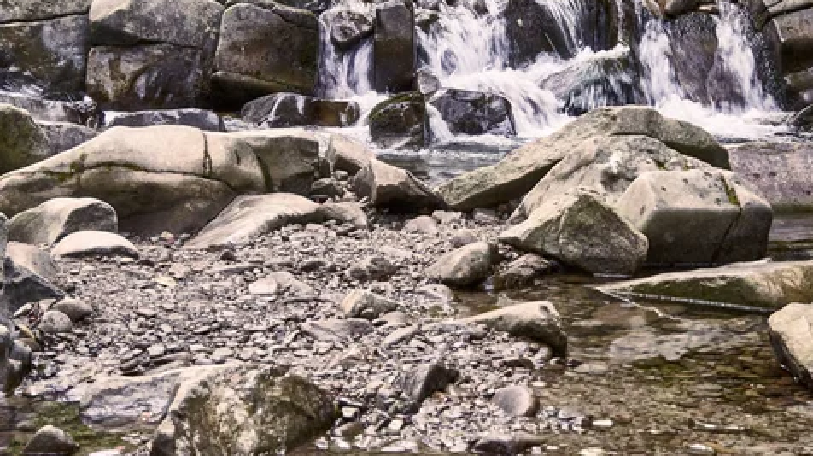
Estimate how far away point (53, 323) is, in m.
3.820
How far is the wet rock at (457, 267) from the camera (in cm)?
489.8
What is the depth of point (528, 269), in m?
4.961
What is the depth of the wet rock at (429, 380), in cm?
329.5
